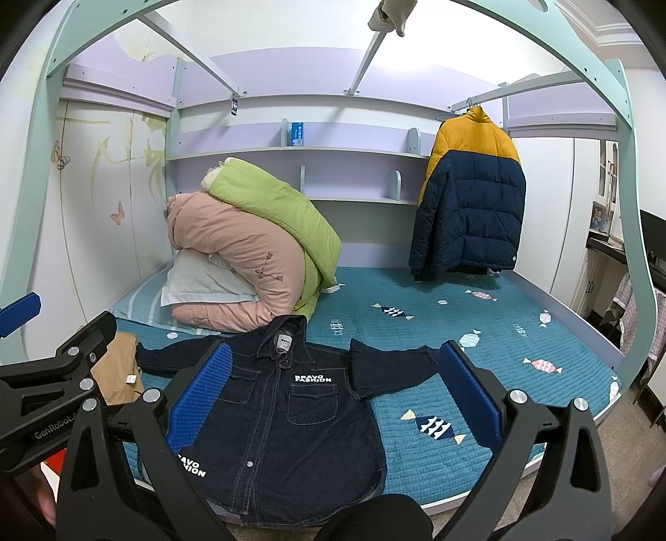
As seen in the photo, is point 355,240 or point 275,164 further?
point 355,240

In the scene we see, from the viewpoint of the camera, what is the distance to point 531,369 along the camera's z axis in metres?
0.613

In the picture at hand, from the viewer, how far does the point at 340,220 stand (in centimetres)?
132.2

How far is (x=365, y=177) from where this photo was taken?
120.4 cm

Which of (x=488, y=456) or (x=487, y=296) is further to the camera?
(x=487, y=296)

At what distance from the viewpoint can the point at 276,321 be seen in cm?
75.2

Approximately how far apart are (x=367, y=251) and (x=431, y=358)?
789 mm

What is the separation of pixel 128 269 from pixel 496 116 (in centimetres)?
208.5

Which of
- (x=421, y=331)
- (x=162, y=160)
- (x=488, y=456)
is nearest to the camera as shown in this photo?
(x=488, y=456)

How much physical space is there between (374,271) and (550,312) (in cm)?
98.7

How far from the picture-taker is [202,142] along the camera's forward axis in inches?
43.23

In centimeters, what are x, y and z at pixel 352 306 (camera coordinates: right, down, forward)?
(8.0, 13.8, 102.5)

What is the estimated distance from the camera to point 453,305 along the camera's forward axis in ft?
3.402

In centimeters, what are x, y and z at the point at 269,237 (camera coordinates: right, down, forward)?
(-19.8, -10.9, 78.2)

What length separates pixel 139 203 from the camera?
2.915 feet

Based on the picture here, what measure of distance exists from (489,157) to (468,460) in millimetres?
1125

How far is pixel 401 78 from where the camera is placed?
1.010 m
